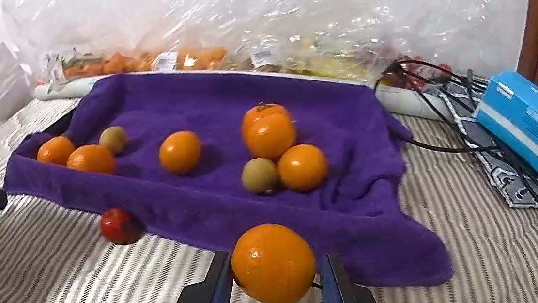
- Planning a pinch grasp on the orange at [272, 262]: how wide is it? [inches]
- 1.3 in
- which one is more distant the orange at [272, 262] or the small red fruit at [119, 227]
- the small red fruit
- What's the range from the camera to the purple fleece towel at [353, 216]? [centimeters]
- 15.0 cm
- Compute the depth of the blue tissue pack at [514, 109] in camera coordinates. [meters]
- 0.218 m
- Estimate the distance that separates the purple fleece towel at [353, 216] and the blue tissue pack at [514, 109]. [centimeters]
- 22.5 cm
